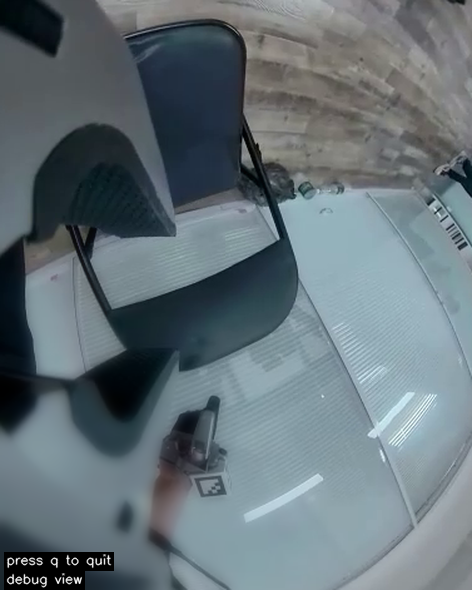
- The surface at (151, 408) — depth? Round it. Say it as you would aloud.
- two inches
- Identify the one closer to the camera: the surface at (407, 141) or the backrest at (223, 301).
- the backrest at (223, 301)
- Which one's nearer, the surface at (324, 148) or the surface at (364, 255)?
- the surface at (324, 148)
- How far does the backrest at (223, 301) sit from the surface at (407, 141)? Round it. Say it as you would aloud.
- seventy-four inches
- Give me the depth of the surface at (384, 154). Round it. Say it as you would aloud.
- thirty-eight inches
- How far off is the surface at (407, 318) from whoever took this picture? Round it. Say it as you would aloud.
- thirty-six inches
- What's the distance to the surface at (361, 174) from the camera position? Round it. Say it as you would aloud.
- forty-five inches
